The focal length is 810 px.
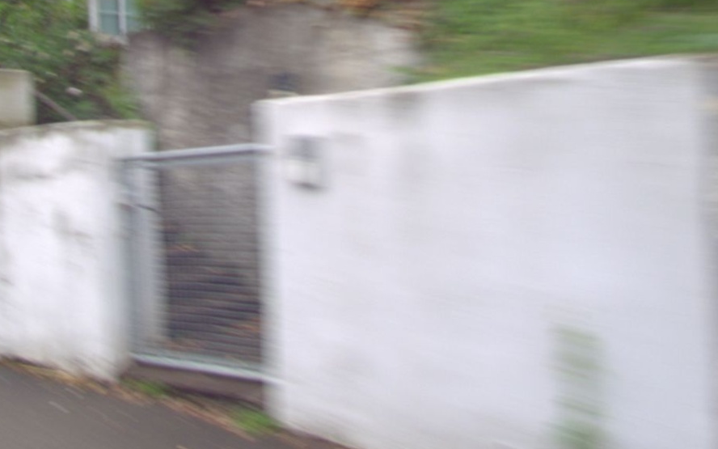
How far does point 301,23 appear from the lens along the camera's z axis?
19.5ft

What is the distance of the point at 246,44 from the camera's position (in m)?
6.25

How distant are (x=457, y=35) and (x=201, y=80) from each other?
9.06ft

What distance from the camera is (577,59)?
3.71 m

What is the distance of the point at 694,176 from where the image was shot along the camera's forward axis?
296 cm

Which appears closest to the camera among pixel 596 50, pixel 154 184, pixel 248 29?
pixel 596 50

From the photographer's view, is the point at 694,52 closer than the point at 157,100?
Yes

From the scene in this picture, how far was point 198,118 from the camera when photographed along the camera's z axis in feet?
21.3

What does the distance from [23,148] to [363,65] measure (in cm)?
240

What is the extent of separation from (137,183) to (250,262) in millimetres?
1541

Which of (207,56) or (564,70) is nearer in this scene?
(564,70)

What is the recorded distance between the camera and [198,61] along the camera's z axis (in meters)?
6.50

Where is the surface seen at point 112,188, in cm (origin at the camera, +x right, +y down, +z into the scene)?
(-149, -20, 472)

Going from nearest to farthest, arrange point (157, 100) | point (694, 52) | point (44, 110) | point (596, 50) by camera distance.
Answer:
point (694, 52) → point (596, 50) → point (44, 110) → point (157, 100)

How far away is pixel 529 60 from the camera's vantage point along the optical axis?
11.6ft

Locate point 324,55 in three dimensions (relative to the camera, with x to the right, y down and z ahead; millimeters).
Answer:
(-259, -1195, 5841)

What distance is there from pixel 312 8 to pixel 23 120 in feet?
7.48

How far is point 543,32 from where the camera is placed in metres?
3.91

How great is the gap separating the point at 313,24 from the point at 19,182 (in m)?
2.39

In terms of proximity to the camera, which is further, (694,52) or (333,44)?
(333,44)

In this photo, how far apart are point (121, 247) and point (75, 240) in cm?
29

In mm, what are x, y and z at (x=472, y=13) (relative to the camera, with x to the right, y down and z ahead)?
(632, -1175, 4672)

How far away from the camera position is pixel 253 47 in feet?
20.4
